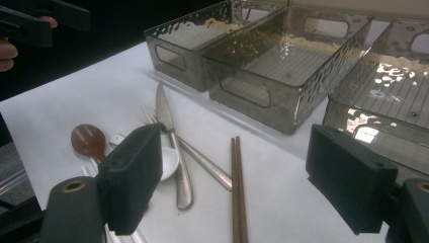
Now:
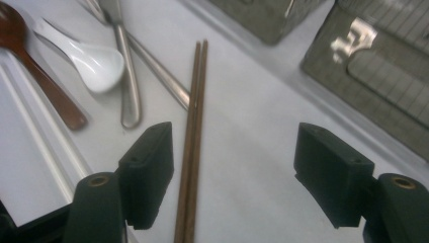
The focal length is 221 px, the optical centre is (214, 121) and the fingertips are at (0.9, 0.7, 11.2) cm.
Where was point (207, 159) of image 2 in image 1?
[255, 232]
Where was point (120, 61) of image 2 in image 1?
[177, 156]
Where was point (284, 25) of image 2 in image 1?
[296, 119]
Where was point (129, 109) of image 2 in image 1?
[182, 193]
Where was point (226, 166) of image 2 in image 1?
[273, 237]
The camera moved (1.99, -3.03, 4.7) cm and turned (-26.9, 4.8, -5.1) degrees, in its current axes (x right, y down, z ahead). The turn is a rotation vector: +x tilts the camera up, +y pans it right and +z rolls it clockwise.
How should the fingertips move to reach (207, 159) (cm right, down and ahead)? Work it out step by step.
Match in image 1: (255, 232)
Lens distortion: small
Corrected for the turn = (255, 232) rotated by (26.9, -4.8, 5.1) degrees = (228, 122)
Disparity in y = 122 - 159 = -37 px
Pixels from centre = 122 - 121 = 1 px
Depth = (focal length · move down - pixels from centre · move ahead) / disparity = (221 · (-3.03) - 1 · 4.7) / (-37) = (-669.63 - 4.7) / (-37) = -674.33 / (-37) = 18.2 cm
Right of the camera = (x - centre x) · depth / focal length = (207 - 214) · 18.2 / 221 = -0.6 cm
Down from the camera = (y - centre y) · depth / focal length = (159 - 121) · 18.2 / 221 = 3.1 cm
From the fingertips = (right, down, depth) - fingertips = (-0.6, 3.1, 18.2) - (0.9, 0.7, 11.2) = (-1.5, 2.4, 7.0) cm
Is that point where the fingertips would close? no
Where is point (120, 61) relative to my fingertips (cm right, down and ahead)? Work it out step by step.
Match in image 1: (177, 156)
Lens distortion: small
Corrected for the turn = (177, 156) rotated by (26.9, -4.8, 5.1) degrees = (157, 45)
Disparity in x = 157 - 120 = 37 px
Pixels from centre = 157 - 214 = -57 px
Depth = (focal length · move right - pixels from centre · move ahead) / disparity = (221 · 1.99 - (-57) · 4.7) / 37 = (439.79 - (-267.9)) / 37 = 707.69 / 37 = 19.1 cm
Right of the camera = (x - centre x) · depth / focal length = (120 - 214) · 19.1 / 221 = -8.1 cm
Down from the camera = (y - centre y) · depth / focal length = (61 - 121) · 19.1 / 221 = -5.2 cm
From the fingertips = (right, down, depth) - fingertips = (-8.1, -5.2, 19.1) - (0.9, 0.7, 11.2) = (-9.0, -5.9, 7.9) cm
Is that point where the fingertips would close? no
